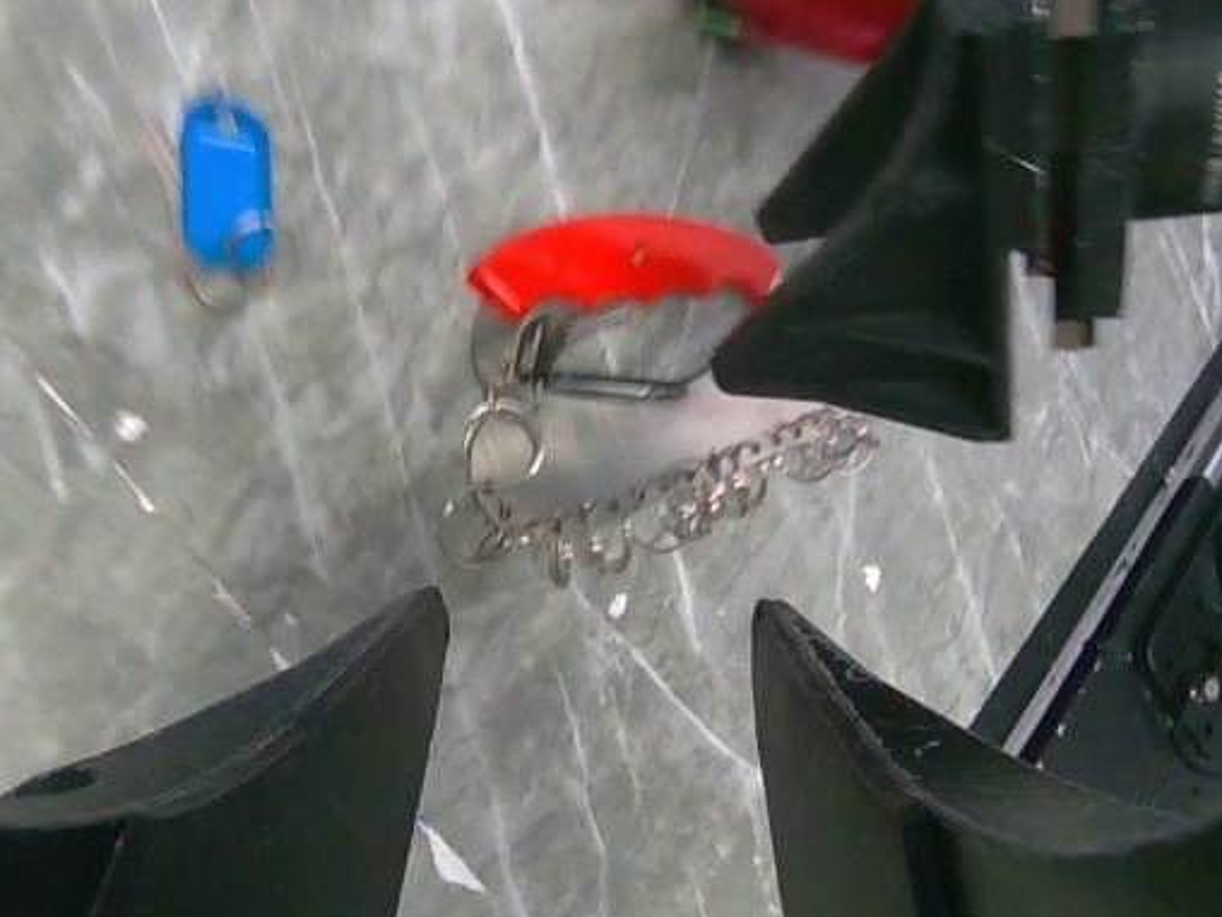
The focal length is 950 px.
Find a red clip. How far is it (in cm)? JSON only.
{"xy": [617, 258], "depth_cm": 29.4}
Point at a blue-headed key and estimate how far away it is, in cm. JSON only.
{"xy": [227, 143], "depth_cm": 24.8}
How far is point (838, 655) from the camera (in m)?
0.12
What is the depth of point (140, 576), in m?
0.23
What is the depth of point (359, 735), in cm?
10.7
